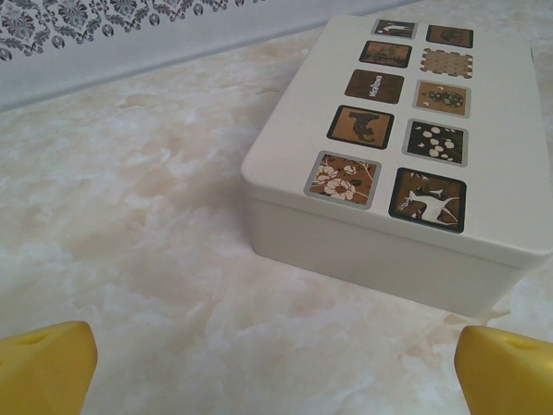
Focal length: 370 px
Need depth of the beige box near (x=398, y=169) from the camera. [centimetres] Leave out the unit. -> 21.9
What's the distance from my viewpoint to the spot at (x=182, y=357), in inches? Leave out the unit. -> 9.2
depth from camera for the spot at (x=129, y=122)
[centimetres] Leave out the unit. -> 39.7
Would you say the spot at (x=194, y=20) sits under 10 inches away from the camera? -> no
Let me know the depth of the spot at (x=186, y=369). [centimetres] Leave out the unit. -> 22.9
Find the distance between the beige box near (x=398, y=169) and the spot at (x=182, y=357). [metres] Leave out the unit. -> 0.181
